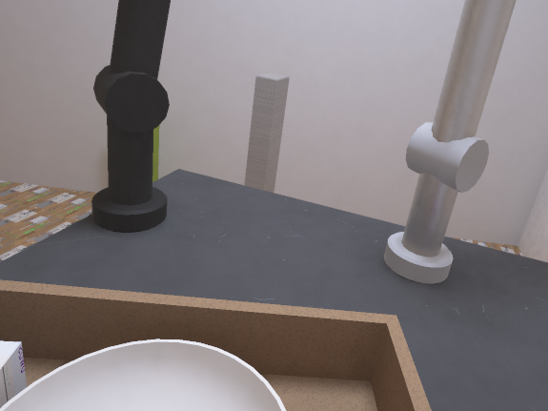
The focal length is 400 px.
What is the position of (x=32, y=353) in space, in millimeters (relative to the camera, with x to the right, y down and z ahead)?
(-215, 132, 400)

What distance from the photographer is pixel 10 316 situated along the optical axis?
0.382m

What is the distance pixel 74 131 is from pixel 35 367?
251.1cm

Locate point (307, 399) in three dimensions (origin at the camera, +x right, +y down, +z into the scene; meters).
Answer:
(0.032, 0.177, 0.386)

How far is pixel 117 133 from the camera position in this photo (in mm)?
570

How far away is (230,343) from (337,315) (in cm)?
10.3

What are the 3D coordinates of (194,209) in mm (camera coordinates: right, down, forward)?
(-132, 5, 705)

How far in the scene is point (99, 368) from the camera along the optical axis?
0.335m

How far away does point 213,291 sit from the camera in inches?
20.31

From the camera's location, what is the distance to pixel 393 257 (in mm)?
589

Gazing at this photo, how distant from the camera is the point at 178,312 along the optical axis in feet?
1.238

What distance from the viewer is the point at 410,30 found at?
2.222m

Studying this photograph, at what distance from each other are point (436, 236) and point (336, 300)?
0.568 feet

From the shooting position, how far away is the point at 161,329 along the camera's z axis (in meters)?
0.386

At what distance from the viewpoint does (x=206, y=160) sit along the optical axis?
264.1 centimetres

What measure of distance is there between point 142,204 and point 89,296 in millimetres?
264
